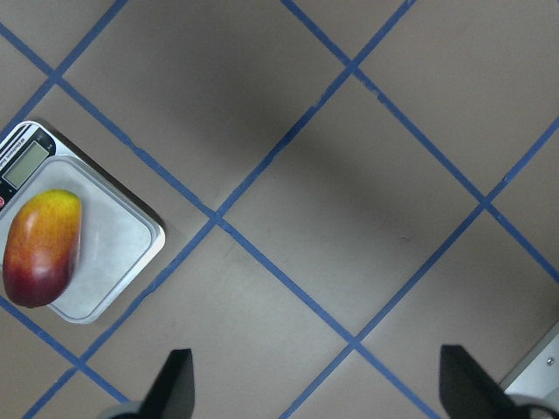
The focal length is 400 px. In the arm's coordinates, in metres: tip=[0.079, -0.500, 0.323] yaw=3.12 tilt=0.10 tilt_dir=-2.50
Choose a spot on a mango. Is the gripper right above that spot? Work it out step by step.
Mango: at (41, 253)
Spot straight below the gripper: (272, 244)
Gap right in the picture ≈ -0.223 m
Gap up in the picture ≈ 0.010 m (measured in the arm's xy plane; from this camera angle, the point appears below the landing spot)
Picture right, in the arm's axes = (cos(yaw), sin(yaw)) = (cos(3.12), sin(3.12)) = (-1.000, 0.022)
Picture up, in the arm's axes = (-sin(yaw), cos(yaw)) = (-0.022, -1.000)
Move = gap right × picture right + gap up × picture up = -0.223 × (-1.000, 0.022) + 0.010 × (-0.022, -1.000) = (0.223, -0.015) m
New position = tip + move = (0.079, -0.500) + (0.223, -0.015) = (0.302, -0.515) m
Distance to move = √(0.223² + (-0.015)²) = 0.224 m
Lined up (within 0.02 m)? 0.224 ≥ 0.02, so no
